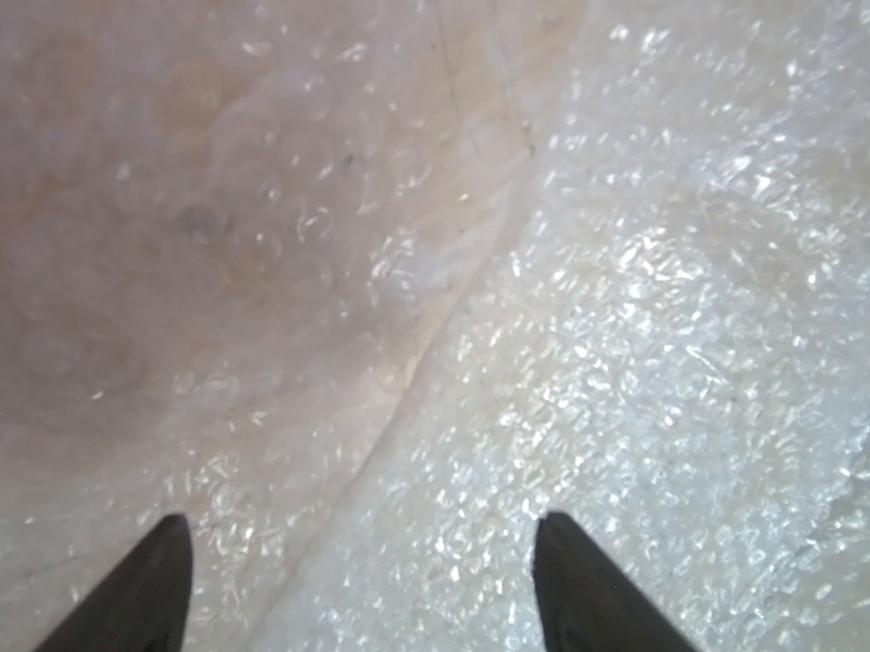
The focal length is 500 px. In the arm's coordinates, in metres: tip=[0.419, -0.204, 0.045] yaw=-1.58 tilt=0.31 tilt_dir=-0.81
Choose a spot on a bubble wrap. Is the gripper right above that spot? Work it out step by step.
Bubble wrap: pixel (298, 213)
Where the gripper would land: (335, 447)
Offset right in the image ~ -0.008 m
Offset up in the image ~ 0.056 m
Image right, in the arm's axes = (cos(yaw), sin(yaw)) = (cos(-1.58), sin(-1.58)) = (-0.009, -1.000)
Image up, in the arm's axes = (-sin(yaw), cos(yaw)) = (1.000, -0.009)
Move = offset right * image right + offset up * image up = -0.008 * (-0.009, -1.000) + 0.056 * (1.000, -0.009) = (0.056, 0.007) m
Goal = tip + move = (0.419, -0.204) + (0.056, 0.007) = (0.475, -0.197) m
Length of the move = sqrt(0.056**2 + 0.007**2) = 0.056 m
Lined up (within 0.02 m)? 0.056 >= 0.02, so no
